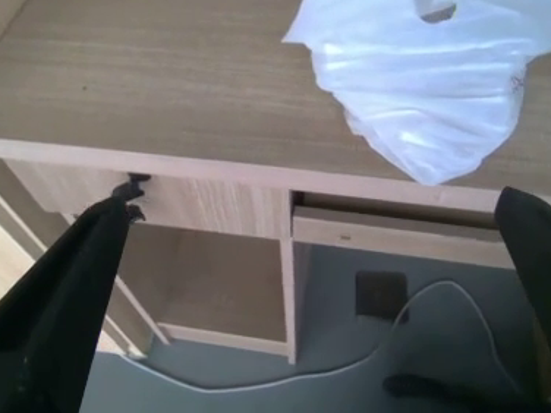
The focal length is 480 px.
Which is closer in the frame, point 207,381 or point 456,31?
point 456,31

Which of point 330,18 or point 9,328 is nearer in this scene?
point 9,328

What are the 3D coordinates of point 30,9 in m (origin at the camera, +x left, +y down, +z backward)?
(0.251, -0.201, -0.486)

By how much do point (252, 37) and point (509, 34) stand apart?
8.93 inches

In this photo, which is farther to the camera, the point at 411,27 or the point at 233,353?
the point at 233,353

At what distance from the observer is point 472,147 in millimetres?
335

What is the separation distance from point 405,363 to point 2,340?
92.5 cm

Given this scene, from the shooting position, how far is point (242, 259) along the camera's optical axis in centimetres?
92.7

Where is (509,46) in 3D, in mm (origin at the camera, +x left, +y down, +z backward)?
(-149, -102, -312)

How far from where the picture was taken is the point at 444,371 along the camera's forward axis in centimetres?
90.3

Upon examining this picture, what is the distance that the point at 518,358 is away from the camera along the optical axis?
0.912 meters

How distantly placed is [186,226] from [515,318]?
2.511ft

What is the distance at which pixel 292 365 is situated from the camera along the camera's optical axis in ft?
3.014

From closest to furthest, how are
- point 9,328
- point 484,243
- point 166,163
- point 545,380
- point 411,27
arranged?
point 9,328 < point 411,27 < point 166,163 < point 484,243 < point 545,380

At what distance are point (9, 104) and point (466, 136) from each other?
37.2 centimetres

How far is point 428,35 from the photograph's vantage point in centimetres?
30.2

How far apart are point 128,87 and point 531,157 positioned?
1.098 ft

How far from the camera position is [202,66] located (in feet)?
1.411

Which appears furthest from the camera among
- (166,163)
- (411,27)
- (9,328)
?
(166,163)

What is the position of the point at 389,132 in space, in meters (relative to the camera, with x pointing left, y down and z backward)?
(-0.080, -0.051, -0.341)

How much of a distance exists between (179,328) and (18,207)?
0.443 m

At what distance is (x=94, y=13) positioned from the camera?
0.481 metres

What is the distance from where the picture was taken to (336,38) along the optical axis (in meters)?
0.313
